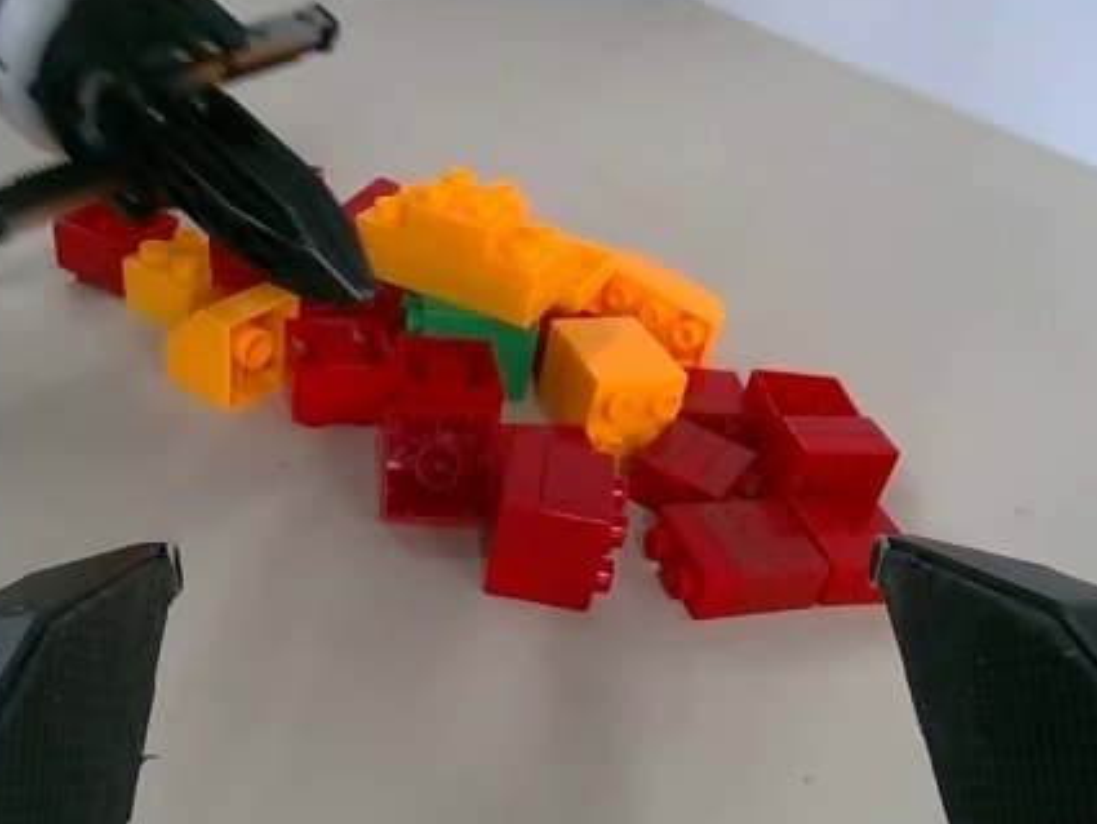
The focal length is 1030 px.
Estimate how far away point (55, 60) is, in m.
0.26
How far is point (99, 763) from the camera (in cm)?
8.1
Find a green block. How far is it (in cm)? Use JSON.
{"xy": [437, 321], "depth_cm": 31.6}
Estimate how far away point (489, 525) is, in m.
0.27
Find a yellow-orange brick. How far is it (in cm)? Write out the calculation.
Location: (610, 381)
Edge pixels: (540, 386), (685, 386)
Span in the image = 685 - 540 = 145 px
True span ≈ 4.6 cm
Depth = focal length · true span / span in the image = 1030 · 4.6 / 145 = 32.7 cm
